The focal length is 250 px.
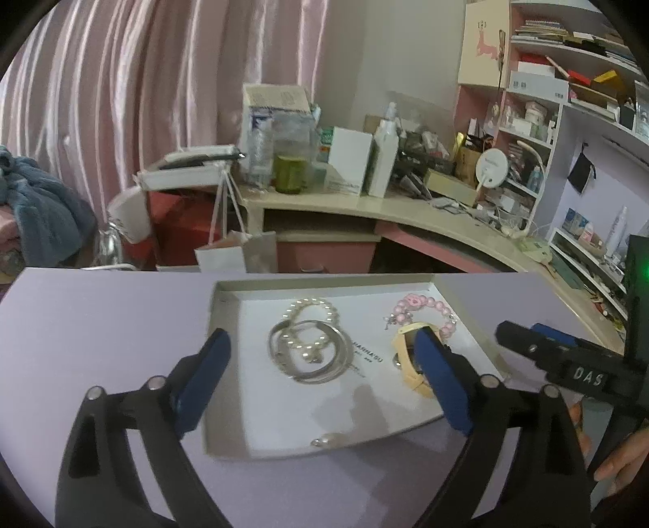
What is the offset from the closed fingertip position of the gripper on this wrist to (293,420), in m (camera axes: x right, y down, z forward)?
(-0.024, 0.092, 0.045)

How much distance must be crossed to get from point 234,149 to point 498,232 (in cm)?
93.1

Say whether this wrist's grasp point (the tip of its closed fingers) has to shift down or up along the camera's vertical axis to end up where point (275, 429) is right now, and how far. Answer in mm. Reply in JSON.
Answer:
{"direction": "down", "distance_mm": 96}

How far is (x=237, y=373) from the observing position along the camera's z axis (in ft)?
0.662

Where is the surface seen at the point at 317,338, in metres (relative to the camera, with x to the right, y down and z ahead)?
(-0.006, 0.075, 0.251)

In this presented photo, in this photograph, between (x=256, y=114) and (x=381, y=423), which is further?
(x=256, y=114)

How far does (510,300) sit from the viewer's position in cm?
36.3

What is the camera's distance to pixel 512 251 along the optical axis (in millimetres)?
605

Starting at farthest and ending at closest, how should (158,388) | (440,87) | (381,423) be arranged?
(440,87) > (381,423) > (158,388)

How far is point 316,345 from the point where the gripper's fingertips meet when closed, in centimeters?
12.1

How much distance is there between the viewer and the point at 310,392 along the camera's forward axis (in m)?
0.199

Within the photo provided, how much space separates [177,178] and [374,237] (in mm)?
554

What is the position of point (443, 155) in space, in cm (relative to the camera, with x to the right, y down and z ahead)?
(52.1, -47.8, 92.3)

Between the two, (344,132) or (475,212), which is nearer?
(344,132)

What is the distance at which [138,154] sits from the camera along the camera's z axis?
25.59 inches

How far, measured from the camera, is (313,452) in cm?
15.3

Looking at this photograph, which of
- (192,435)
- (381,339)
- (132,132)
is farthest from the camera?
(132,132)

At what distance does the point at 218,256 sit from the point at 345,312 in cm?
35.5

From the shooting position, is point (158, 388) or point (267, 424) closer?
point (158, 388)

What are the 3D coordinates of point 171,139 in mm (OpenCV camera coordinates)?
(-558, -460, 704)

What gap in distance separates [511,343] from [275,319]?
0.745 ft

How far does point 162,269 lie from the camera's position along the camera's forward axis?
0.559 m

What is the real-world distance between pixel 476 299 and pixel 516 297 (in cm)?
12.5

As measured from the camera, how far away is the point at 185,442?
136 millimetres

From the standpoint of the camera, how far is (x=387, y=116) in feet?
2.858

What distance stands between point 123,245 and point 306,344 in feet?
2.111

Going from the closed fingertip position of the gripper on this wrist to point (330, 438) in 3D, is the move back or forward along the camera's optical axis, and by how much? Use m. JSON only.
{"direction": "forward", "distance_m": 0.034}
